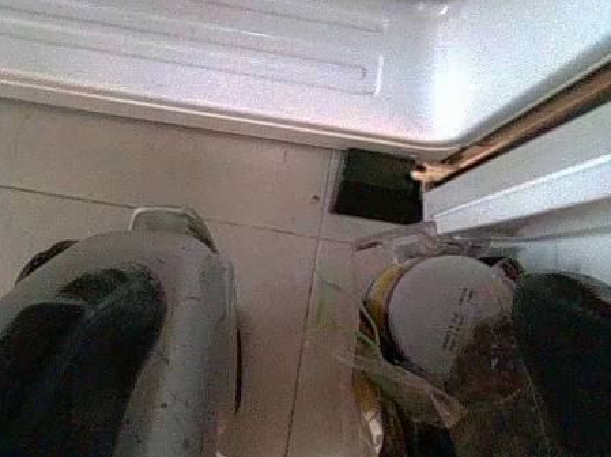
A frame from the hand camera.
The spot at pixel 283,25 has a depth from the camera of 0.47 metres.
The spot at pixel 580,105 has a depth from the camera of 0.28 metres.
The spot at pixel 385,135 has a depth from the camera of 0.48 metres.
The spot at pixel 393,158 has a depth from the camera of 0.53 metres.
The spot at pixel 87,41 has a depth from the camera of 0.45 metres.
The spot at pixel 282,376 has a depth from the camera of 0.58 metres.
